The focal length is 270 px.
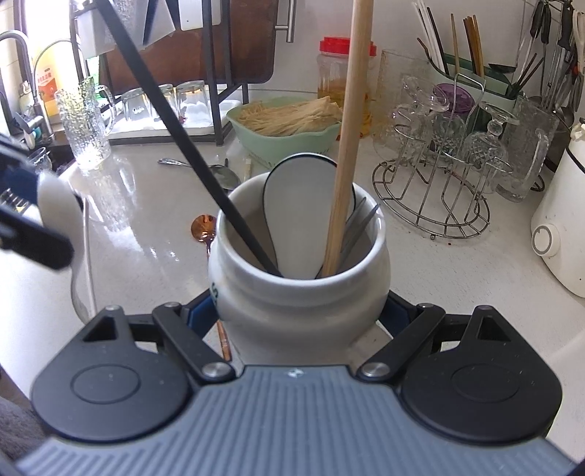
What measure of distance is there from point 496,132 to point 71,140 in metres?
0.65

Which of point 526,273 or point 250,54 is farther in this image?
point 250,54

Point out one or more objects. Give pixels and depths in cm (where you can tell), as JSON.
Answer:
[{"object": "wooden stick", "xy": [347, 146], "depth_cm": 8.8}, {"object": "black chopstick", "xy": [175, 128]}, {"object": "spoon", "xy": [59, 204]}, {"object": "white jar", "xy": [300, 293], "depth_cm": 7.5}]

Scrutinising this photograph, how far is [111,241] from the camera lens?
25.7 centimetres

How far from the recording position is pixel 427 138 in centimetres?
29.6

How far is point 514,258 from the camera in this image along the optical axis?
0.24m

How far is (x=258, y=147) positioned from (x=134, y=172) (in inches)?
8.12

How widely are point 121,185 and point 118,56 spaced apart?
29.8 cm

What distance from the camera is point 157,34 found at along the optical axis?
306 mm

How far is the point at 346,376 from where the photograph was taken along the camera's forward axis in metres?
0.05

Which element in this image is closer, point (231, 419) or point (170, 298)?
point (231, 419)

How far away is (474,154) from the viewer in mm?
287

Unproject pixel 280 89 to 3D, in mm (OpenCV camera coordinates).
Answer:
(-31, -271, 492)

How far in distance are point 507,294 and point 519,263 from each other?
6.1 centimetres

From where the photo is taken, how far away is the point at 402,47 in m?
0.38

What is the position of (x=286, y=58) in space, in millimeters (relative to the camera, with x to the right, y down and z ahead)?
(-17, -316, 441)

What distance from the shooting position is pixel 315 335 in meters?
0.08

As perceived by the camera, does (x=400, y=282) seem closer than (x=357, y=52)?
No
